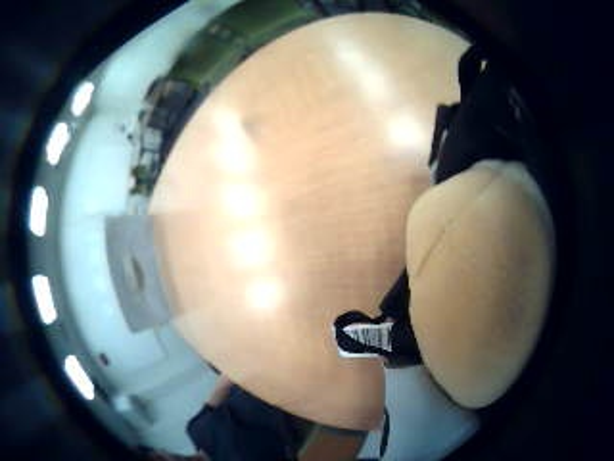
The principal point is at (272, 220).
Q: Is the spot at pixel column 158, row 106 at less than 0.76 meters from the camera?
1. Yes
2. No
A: 2
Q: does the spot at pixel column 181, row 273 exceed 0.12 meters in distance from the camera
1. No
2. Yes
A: 2
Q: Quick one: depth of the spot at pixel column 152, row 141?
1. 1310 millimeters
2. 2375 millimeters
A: 2
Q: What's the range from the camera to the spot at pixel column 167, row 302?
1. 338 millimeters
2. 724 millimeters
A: 1
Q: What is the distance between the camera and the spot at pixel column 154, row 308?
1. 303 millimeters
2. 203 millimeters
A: 1
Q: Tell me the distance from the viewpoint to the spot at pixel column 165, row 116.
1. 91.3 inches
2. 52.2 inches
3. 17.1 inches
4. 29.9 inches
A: 1
